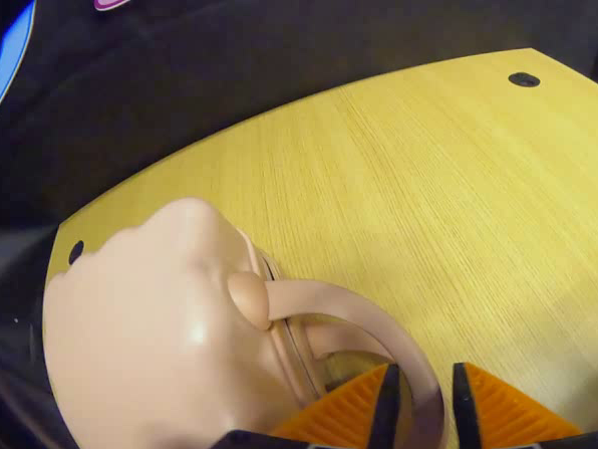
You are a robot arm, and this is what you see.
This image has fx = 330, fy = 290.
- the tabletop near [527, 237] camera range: 24.3 cm
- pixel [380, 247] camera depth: 30.2 cm
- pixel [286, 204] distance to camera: 38.6 cm
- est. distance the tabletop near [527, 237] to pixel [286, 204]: 27.0 cm
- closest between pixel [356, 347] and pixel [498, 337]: pixel [356, 347]
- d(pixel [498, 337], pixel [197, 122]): 51.1 cm
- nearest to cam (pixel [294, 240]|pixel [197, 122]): pixel [294, 240]
